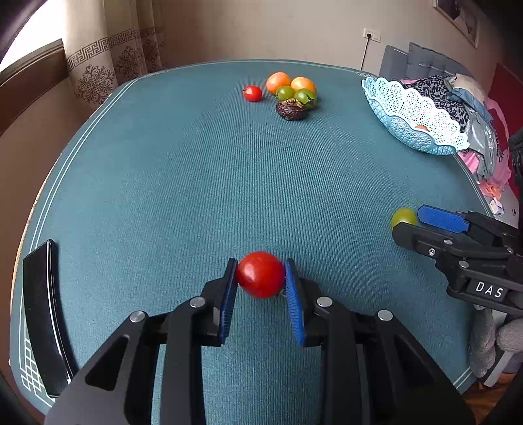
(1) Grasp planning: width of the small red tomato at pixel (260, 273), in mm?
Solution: 28
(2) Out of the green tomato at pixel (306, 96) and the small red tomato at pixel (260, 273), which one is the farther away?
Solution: green tomato
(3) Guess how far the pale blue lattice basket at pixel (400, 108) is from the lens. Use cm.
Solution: 28.8
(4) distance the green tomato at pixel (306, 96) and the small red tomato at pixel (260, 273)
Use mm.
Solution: 248
